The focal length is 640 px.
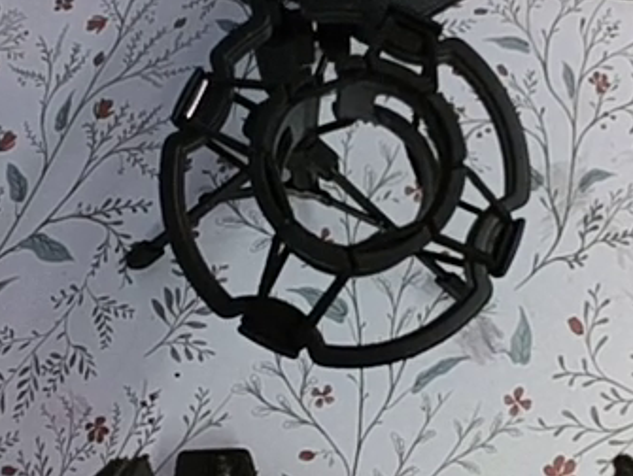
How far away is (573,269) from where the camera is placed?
0.347 m

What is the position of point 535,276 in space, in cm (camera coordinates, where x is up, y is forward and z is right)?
(-2.3, 34.8, 12.3)

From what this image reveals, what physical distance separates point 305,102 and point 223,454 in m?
0.195

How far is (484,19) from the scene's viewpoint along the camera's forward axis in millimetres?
406

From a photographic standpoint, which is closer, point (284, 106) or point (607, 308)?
point (284, 106)

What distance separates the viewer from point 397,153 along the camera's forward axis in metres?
0.378

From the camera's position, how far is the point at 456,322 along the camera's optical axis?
0.164m

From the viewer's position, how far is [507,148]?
164 mm

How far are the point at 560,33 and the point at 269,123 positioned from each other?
319 millimetres

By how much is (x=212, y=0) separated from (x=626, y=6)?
29.7cm

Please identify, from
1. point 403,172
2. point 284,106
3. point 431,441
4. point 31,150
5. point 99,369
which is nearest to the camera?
point 284,106

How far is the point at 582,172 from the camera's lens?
0.365m

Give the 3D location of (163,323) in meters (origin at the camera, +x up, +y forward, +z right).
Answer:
(-0.049, 0.356, -0.086)

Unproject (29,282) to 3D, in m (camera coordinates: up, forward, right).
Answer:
(-0.030, 0.370, -0.176)

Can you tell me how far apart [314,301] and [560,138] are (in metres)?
0.179

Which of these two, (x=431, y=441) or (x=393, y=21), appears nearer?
(x=393, y=21)

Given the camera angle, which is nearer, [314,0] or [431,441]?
[314,0]

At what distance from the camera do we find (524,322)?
34.0cm

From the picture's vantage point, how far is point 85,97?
0.408 meters

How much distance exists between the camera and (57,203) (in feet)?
1.264

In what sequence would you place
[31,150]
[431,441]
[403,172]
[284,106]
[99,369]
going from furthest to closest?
1. [31,150]
2. [403,172]
3. [99,369]
4. [431,441]
5. [284,106]

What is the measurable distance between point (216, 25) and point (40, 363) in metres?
0.246

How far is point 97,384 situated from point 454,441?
198mm
